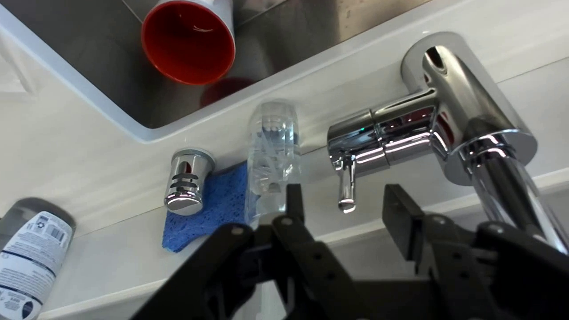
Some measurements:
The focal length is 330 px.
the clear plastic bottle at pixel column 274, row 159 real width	4.4 cm.
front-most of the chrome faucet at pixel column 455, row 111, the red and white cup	The chrome faucet.
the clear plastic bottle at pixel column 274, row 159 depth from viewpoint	27.2 cm.
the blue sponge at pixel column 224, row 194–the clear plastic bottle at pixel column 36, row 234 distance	22.7 cm.
